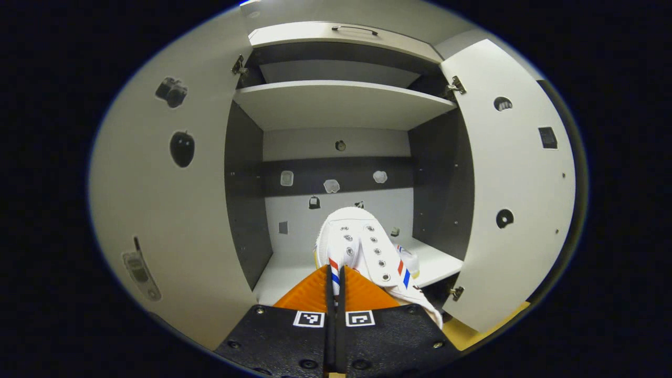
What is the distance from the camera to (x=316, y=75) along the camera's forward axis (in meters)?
0.263

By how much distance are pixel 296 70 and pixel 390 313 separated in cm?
40.5

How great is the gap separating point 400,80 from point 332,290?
442 millimetres

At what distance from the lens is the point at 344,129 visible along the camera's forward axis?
34.4 cm

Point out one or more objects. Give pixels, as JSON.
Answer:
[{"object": "white lace-up shoe", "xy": [362, 247]}, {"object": "handle", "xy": [354, 29]}, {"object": "open shoe cabinet", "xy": [336, 105]}]

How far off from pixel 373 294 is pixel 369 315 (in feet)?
0.097

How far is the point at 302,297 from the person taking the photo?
0.267 ft

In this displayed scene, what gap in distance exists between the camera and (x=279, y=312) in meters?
0.058

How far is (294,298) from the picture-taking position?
3.12 inches

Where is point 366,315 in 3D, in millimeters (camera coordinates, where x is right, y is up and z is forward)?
(15, -67, 58)

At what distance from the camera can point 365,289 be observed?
91mm

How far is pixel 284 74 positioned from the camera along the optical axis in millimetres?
249

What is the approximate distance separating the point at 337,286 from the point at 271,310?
0.052m

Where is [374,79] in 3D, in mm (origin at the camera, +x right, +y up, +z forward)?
(85, 277, 282)

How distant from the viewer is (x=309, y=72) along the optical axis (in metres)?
0.254
